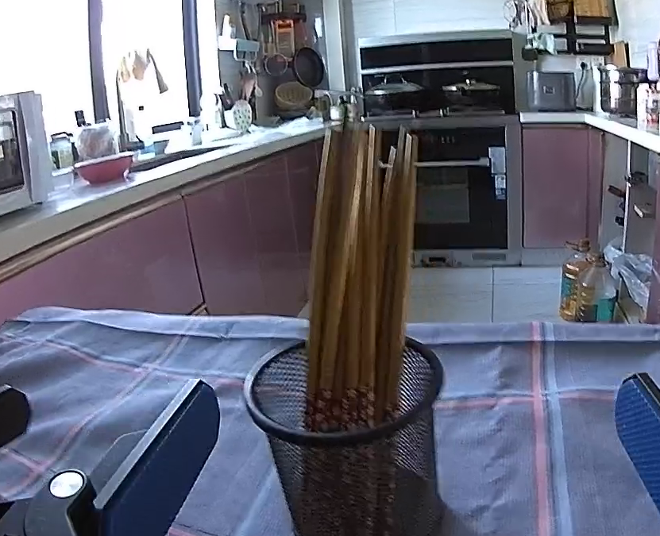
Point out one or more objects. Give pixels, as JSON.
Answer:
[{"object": "black mesh cup", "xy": [359, 473]}, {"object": "checked tablecloth", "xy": [610, 452]}]

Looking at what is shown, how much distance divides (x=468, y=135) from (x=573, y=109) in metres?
0.605

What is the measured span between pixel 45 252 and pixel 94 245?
14.1 centimetres

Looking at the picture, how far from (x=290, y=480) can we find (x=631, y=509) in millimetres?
184

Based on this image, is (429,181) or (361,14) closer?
(429,181)

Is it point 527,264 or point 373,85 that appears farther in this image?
point 373,85

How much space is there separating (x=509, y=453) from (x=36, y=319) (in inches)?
22.48

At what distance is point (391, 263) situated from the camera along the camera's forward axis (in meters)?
0.252

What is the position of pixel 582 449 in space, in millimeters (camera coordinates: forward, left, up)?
(260, -153, -116)

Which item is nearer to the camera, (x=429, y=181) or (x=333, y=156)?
(x=333, y=156)

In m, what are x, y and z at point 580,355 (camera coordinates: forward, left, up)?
(0.347, -0.196, -0.072)

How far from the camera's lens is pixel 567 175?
2.202m

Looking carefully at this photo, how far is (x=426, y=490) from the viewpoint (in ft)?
0.703

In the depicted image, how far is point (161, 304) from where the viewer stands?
1173mm

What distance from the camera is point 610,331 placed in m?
0.363

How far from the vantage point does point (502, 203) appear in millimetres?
2369

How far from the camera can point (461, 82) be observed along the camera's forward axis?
2529 millimetres

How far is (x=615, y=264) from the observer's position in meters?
1.572
